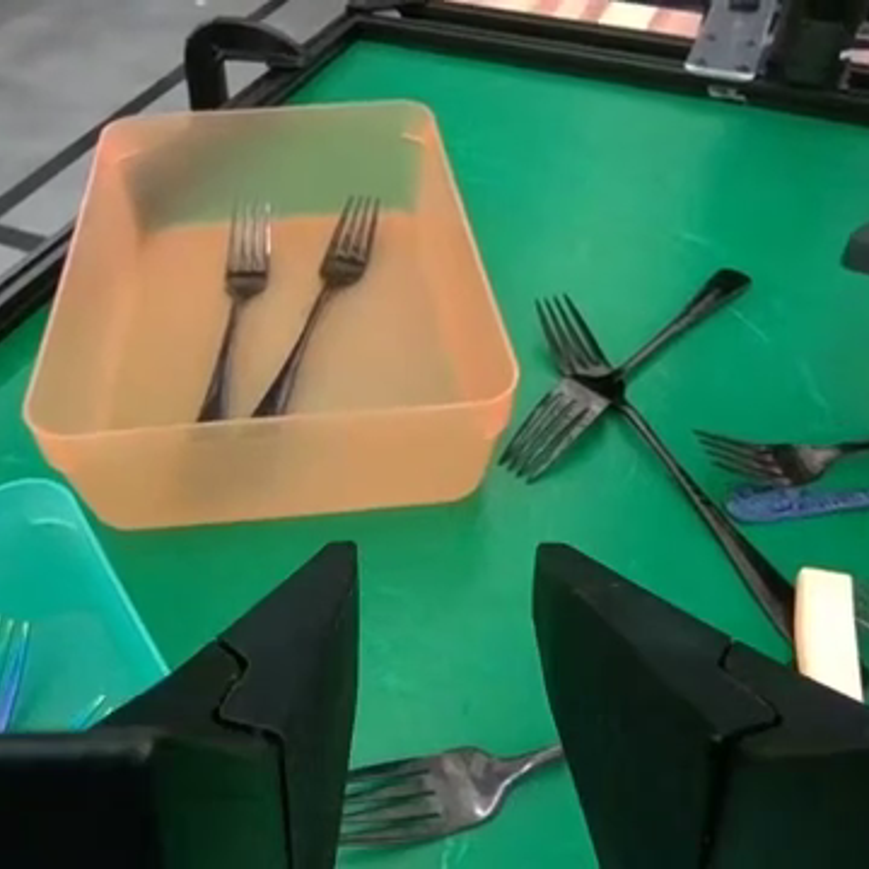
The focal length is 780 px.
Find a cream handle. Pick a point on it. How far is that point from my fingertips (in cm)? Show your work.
Where the fingertips would meet: at (447, 578), depth ≈ 11.0 cm
Cream handle: at (826, 590), depth ≈ 28.5 cm
Ahead = object depth − fingertip depth = 28.5 − 11.0 = 17.5 cm
Right of the fingertips ≈ 15.6 cm
Down from the fingertips ≈ 3.5 cm
Straight-line distance = √(ahead² + right² + down²) = √(17.5² + 15.6² + 3.5²) = 23.7 cm
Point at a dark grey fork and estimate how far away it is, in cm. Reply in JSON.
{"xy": [348, 254], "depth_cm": 44.5}
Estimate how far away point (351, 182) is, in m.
0.47
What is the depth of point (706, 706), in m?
0.06
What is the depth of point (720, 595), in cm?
30.7
